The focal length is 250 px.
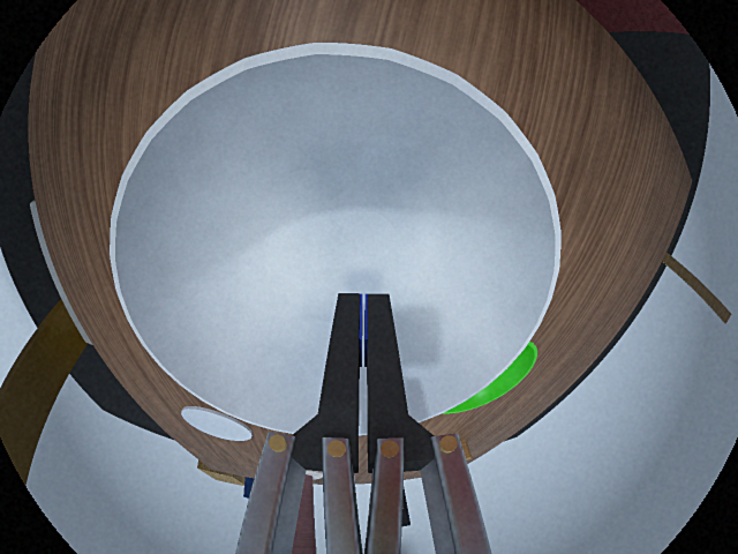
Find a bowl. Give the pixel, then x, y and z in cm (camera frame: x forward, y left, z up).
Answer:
(325, 217), at (11.4, 2.0, 2.8)

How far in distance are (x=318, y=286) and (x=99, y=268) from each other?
179 mm

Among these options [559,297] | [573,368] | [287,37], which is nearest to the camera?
[287,37]

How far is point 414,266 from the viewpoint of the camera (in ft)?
0.438

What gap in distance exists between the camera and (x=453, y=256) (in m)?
0.121

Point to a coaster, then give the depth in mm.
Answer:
(216,424), 238 mm

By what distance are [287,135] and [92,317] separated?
10.40 inches

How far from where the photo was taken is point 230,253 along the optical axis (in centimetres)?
11.1

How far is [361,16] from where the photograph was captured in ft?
0.214

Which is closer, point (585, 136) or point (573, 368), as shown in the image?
point (585, 136)

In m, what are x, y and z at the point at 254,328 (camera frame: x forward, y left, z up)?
(0.135, 0.068, -0.030)

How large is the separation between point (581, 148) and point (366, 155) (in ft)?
0.462

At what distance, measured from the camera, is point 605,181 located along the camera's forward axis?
0.378 feet

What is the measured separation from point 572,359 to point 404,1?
0.407 metres

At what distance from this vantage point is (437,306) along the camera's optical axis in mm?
139

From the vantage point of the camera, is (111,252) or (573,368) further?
(573,368)

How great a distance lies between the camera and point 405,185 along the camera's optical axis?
0.102 meters

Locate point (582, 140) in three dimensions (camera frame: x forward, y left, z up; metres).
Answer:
(0.099, -0.135, 0.086)

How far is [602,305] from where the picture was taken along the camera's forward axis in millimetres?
197
